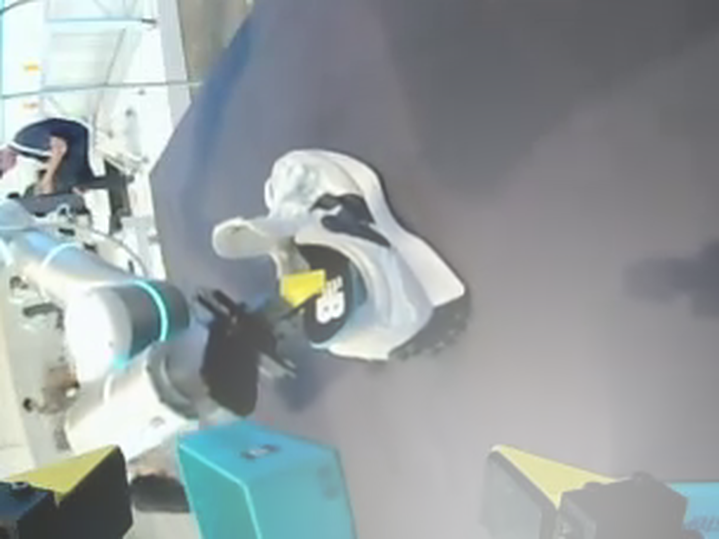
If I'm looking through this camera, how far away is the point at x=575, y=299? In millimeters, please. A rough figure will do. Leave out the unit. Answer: 350
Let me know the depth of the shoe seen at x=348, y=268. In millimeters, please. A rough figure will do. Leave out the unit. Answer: 441
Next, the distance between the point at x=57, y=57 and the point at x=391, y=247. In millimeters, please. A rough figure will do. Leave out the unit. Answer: 4178
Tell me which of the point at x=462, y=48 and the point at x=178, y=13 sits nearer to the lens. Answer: point at x=462, y=48
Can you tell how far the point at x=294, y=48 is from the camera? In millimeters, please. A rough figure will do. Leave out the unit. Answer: 596
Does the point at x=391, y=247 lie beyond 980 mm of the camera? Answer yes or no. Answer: No.
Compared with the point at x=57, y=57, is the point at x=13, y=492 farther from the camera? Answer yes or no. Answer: No.
